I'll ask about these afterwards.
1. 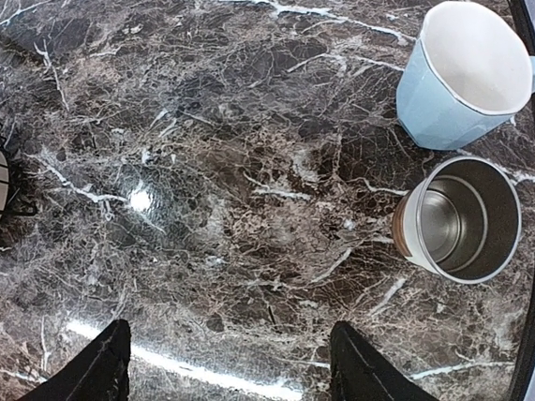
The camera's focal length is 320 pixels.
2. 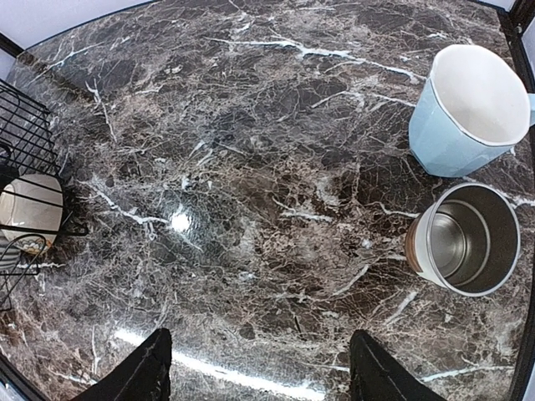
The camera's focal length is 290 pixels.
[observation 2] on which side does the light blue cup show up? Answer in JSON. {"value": "right"}
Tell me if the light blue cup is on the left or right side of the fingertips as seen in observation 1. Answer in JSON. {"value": "right"}
